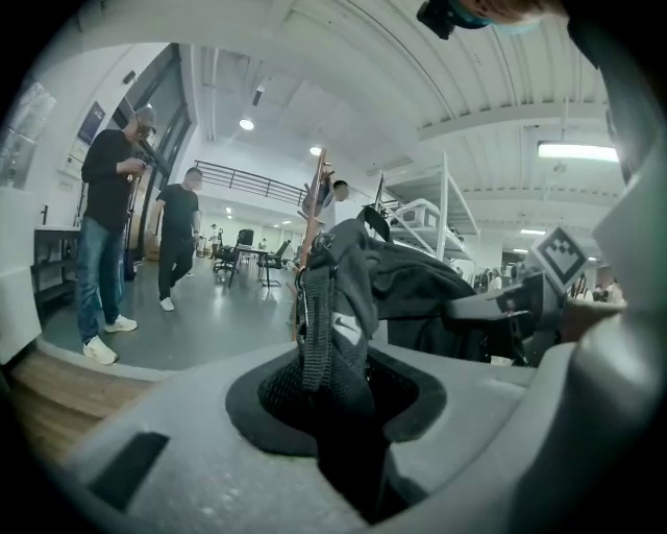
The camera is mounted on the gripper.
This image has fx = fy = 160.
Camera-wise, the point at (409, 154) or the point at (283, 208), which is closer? The point at (409, 154), by the look of it.
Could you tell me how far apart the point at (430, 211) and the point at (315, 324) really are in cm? Roughly 130 cm in a straight line.
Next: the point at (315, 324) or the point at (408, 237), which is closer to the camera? It's the point at (315, 324).
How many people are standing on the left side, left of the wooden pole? Two people
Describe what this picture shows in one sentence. A fisheye wrist-camera view of a gripper by dark fabric with a white swoosh logo, in a bright open workspace with people standing around and a white metal rack behind.
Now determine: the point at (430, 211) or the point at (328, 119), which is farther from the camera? The point at (328, 119) is the more distant one.
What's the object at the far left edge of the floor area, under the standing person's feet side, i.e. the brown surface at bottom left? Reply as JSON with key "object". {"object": "wood-look floor or step"}
